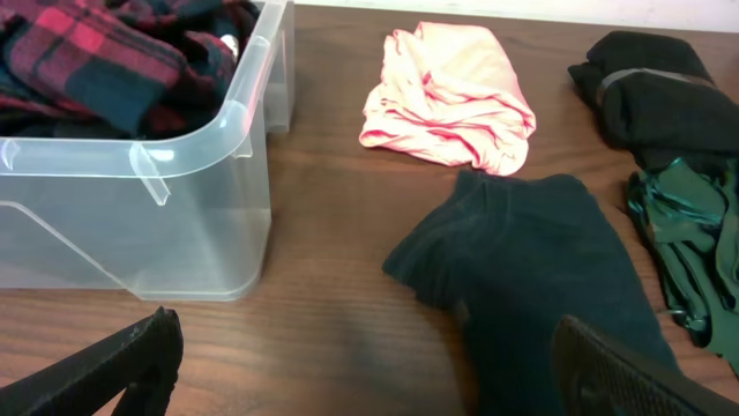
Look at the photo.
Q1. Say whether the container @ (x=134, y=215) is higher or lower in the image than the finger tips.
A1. Higher

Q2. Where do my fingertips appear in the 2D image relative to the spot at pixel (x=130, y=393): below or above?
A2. Above

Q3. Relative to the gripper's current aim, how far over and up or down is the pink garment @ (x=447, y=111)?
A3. Right 6.8 cm, up 1.1 cm

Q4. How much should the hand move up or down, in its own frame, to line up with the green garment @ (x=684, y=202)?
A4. Down 3.1 cm

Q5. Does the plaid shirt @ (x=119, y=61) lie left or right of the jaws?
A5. Left

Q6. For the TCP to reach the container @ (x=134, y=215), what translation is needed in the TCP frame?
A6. Left 9.8 cm, up 0.3 cm, forward 6.8 cm

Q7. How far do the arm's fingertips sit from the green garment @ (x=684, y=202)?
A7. 27.0 cm

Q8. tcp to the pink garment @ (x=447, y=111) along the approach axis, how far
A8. 25.7 cm

